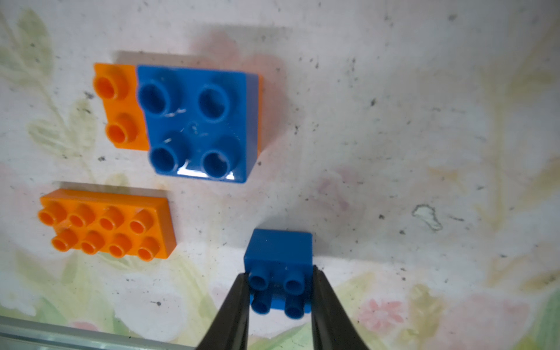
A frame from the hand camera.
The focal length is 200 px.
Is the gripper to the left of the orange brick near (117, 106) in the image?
No.
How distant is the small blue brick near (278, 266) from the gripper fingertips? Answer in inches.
0.6 in.
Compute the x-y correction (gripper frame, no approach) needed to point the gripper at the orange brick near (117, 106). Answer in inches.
Left by 2.6 in and up by 2.9 in.
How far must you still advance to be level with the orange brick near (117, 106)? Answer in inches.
0.7 in.
